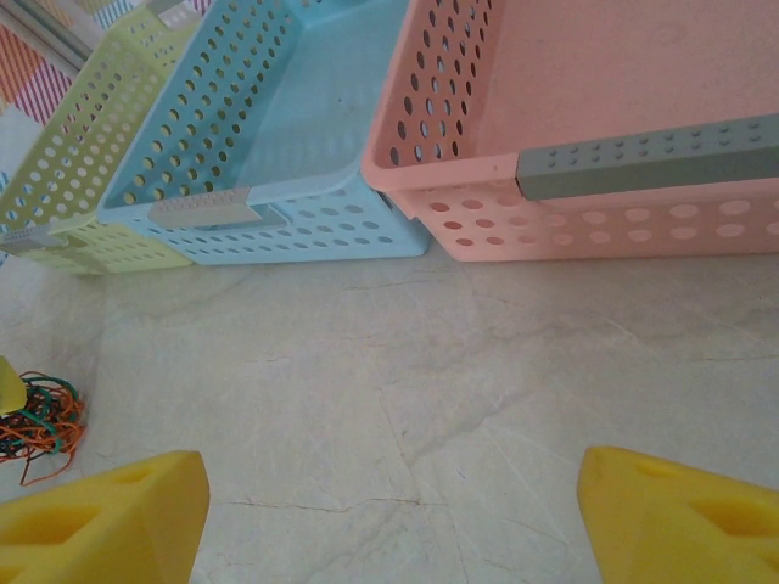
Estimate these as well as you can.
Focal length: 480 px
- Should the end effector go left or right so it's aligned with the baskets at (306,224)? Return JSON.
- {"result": "left"}
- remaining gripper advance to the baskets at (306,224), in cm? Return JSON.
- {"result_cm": 17.4}
